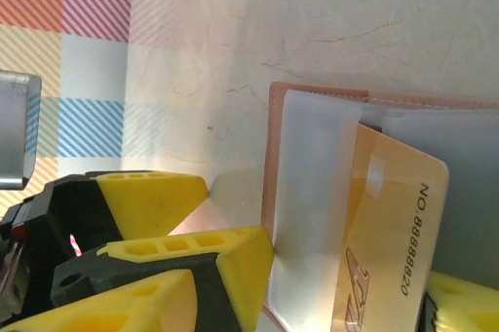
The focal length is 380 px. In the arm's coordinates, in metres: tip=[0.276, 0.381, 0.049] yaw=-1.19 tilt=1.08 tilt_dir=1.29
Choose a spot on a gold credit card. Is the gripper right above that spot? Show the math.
Gold credit card: at (384, 242)
Where the gripper would land: (353, 279)
Error right in the picture ≈ 0.014 m
Error up in the picture ≈ 0.012 m
Picture right, in the arm's axes = (cos(yaw), sin(yaw)) = (cos(-1.19), sin(-1.19)) = (0.372, -0.928)
Picture up, in the arm's axes = (-sin(yaw), cos(yaw)) = (0.928, 0.372)
Move = error right × picture right + error up × picture up = 0.014 × (0.372, -0.928) + 0.012 × (0.928, 0.372) = (0.016, -0.009) m
Target = tip + move = (0.276, 0.381) + (0.016, -0.009) = (0.292, 0.372) m
Length of the move = √(0.016² + (-0.009)²) = 0.018 m
Lined up (within 0.02 m)? 0.018 < 0.02, so yes
